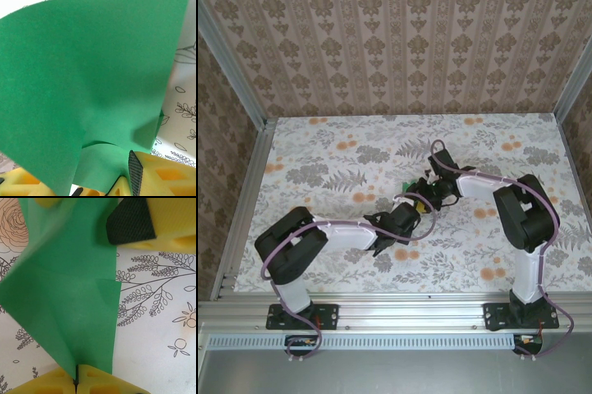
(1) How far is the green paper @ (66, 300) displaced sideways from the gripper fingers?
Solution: 5mm left to line up with the green paper @ (66, 300).
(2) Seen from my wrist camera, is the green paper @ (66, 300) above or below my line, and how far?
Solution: Offset is 36mm up.
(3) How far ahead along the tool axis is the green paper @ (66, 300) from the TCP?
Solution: Still 10mm.
